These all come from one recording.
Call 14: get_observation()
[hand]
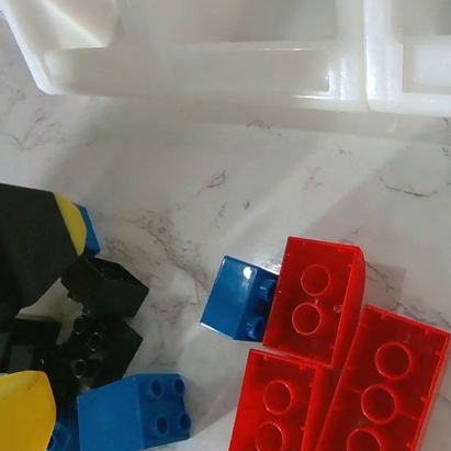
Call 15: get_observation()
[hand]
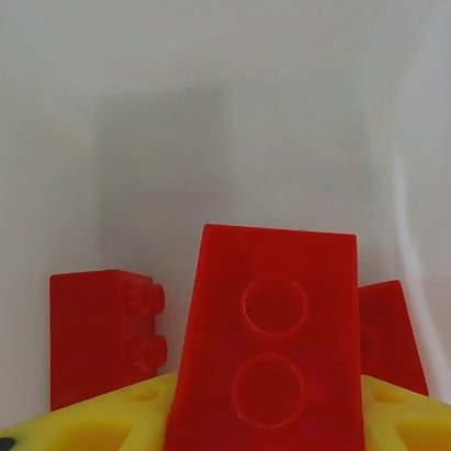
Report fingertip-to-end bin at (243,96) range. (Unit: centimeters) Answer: About 10.5 cm.
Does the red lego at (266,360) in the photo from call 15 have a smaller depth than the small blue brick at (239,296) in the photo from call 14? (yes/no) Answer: Yes.
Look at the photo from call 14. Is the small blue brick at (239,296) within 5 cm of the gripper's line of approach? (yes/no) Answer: Yes.
